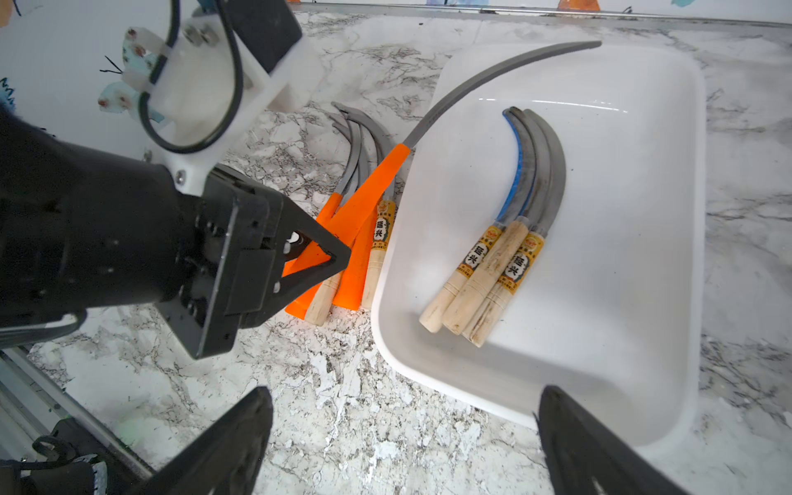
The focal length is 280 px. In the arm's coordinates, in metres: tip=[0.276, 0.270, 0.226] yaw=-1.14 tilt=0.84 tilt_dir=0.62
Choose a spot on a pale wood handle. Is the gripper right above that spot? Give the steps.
Pale wood handle: pixel (460, 312)
Going straight down, the gripper lands at: (435, 376)
Gap right in the picture ~ 0.026 m
Gap up in the picture ~ 0.053 m
Picture right, in the arm's axes = (cos(yaw), sin(yaw)) = (cos(-1.14), sin(-1.14)) = (0.418, -0.909)
Picture up, in the arm's axes = (-sin(yaw), cos(yaw)) = (0.909, 0.418)
Move = gap right * picture right + gap up * picture up = 0.026 * (0.418, -0.909) + 0.053 * (0.909, 0.418) = (0.059, -0.001) m
Goal = tip + move = (0.276, 0.270) + (0.059, -0.001) = (0.335, 0.269) m
Distance to move = sqrt(0.059**2 + (-0.001)**2) = 0.059 m
Lined up (within 0.02 m)? 0.059 >= 0.02, so no
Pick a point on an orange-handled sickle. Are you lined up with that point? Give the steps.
Orange-handled sickle: pixel (345, 224)
Going straight down, the gripper lands at: (435, 376)
Gap right in the picture ~ -0.051 m
Gap up in the picture ~ 0.095 m
Picture right, in the arm's axes = (cos(yaw), sin(yaw)) = (cos(-1.14), sin(-1.14)) = (0.418, -0.909)
Picture up, in the arm's axes = (-sin(yaw), cos(yaw)) = (0.909, 0.418)
Move = gap right * picture right + gap up * picture up = -0.051 * (0.418, -0.909) + 0.095 * (0.909, 0.418) = (0.065, 0.086) m
Goal = tip + move = (0.276, 0.270) + (0.065, 0.086) = (0.341, 0.356) m
Distance to move = sqrt(0.065**2 + 0.086**2) = 0.108 m
Lined up (within 0.02 m)? 0.108 >= 0.02, so no
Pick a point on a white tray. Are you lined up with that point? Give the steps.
White tray: pixel (598, 331)
Going straight down, the gripper lands at: (435, 376)
Gap right in the picture ~ 0.157 m
Gap up in the picture ~ 0.038 m
Picture right, in the arm's axes = (cos(yaw), sin(yaw)) = (cos(-1.14), sin(-1.14)) = (0.418, -0.909)
Picture up, in the arm's axes = (-sin(yaw), cos(yaw)) = (0.909, 0.418)
Move = gap right * picture right + gap up * picture up = 0.157 * (0.418, -0.909) + 0.038 * (0.909, 0.418) = (0.100, -0.127) m
Goal = tip + move = (0.276, 0.270) + (0.100, -0.127) = (0.376, 0.143) m
Distance to move = sqrt(0.100**2 + (-0.127)**2) = 0.162 m
Lined up (within 0.02 m)? 0.162 >= 0.02, so no
